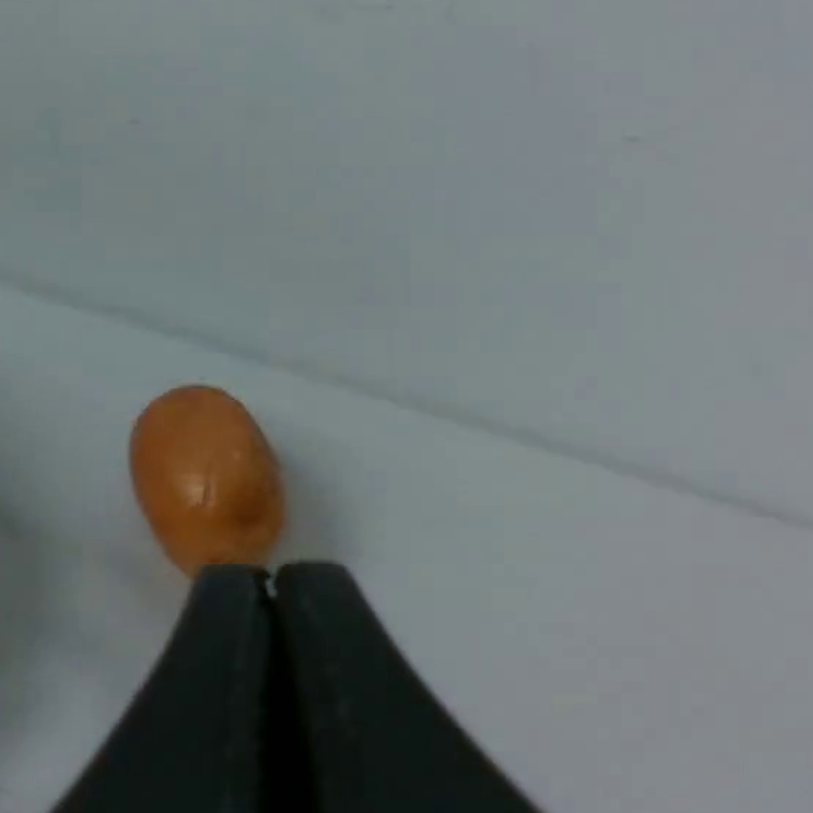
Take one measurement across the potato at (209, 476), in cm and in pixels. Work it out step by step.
Real span ≈ 5.8 cm
Opposite edges: (135, 489), (277, 465)
Apparent span = √((277 - 135)² + (489 - 465)²) = 144 px
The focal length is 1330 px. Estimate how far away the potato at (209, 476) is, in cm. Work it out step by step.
Depth = focal length × real span / apparent span = 1330 × 5.8 / 144 = 53.6 cm
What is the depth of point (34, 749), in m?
0.48
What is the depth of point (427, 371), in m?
0.64
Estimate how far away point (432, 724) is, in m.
0.09
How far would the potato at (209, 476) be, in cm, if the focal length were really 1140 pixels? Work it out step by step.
Depth = focal length × real span / apparent span = 1140 × 5.8 / 144 = 45.9 cm
